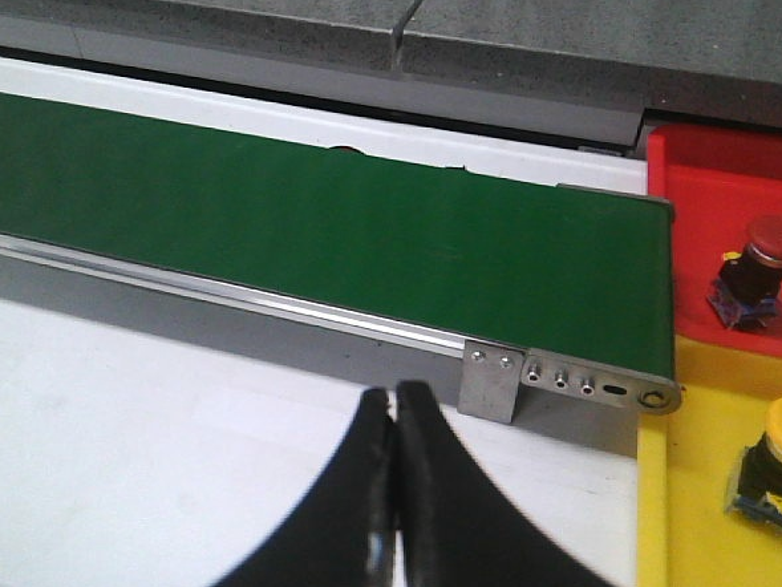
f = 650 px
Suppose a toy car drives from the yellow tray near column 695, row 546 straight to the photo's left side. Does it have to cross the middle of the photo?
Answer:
Yes
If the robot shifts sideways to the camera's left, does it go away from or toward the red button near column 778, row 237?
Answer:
Away from
